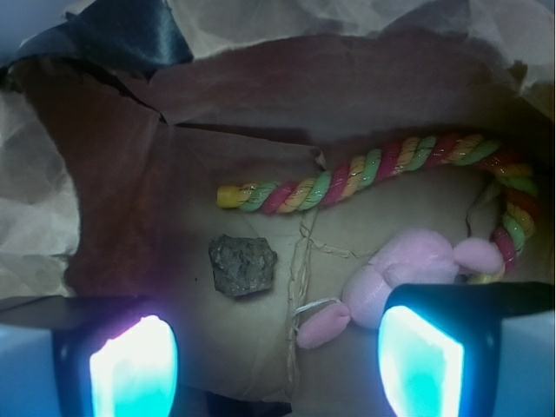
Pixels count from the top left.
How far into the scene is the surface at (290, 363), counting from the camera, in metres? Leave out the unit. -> 0.161
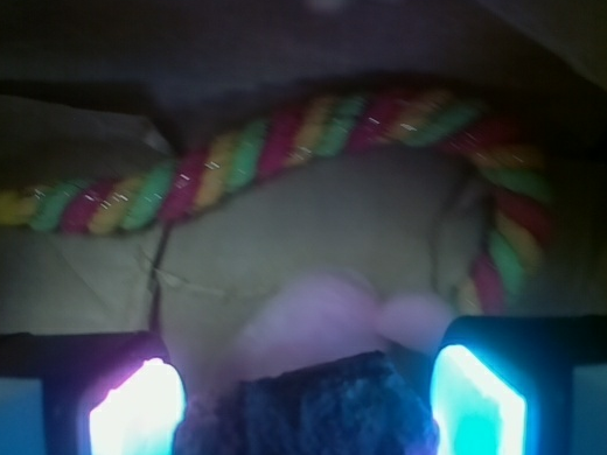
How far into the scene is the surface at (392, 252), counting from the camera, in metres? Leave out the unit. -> 0.134
